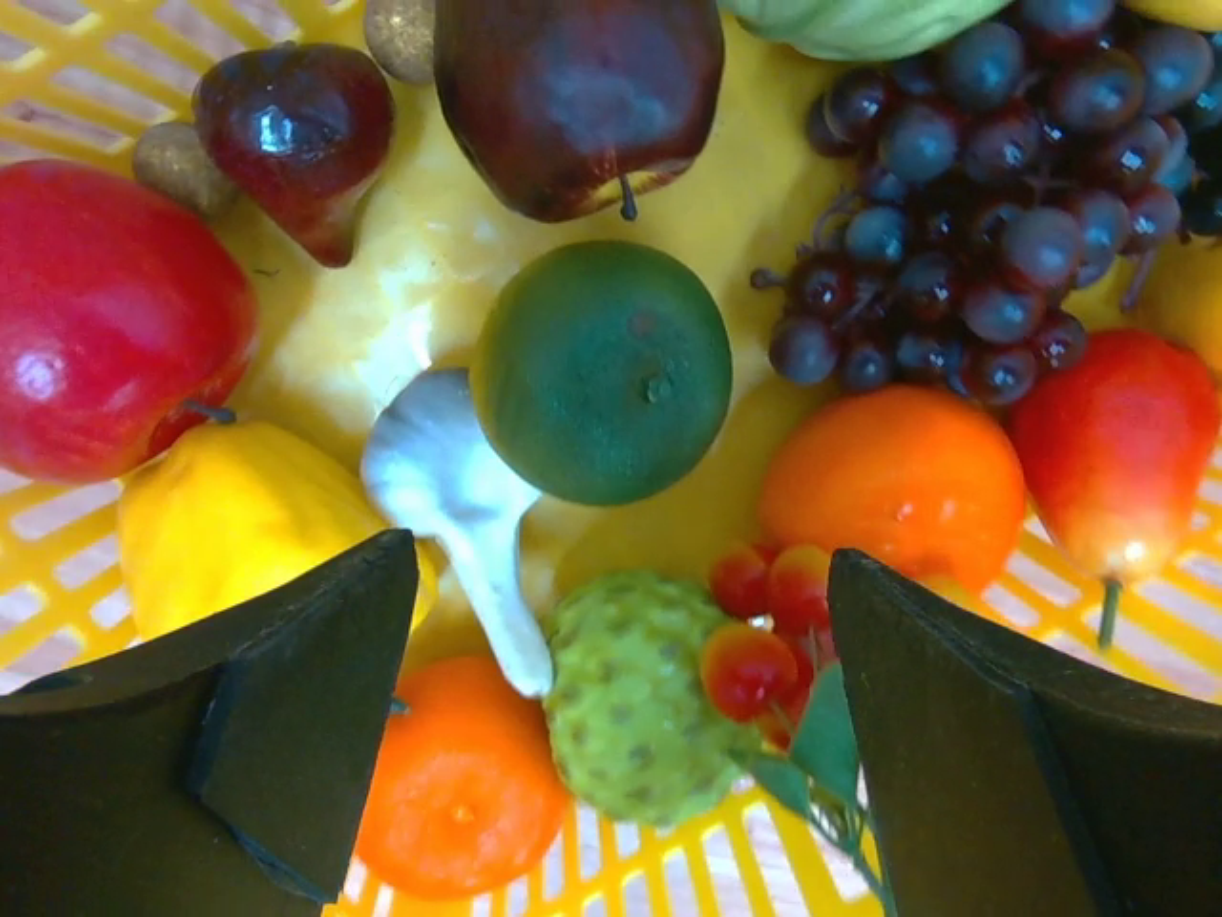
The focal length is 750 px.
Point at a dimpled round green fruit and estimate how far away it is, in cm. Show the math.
Location: (600, 371)
Edge pixels: (601, 241), (601, 505)
Span in the image = 505 - 241 = 264 px
Physical span ≈ 7.2 cm
Depth = focal length · physical span / span in the image = 750 · 7.2 / 264 = 20.5 cm
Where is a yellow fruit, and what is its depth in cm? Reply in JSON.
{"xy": [243, 507], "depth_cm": 19.8}
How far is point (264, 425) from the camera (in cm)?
22.8
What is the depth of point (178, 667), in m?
0.080
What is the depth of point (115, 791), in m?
0.063
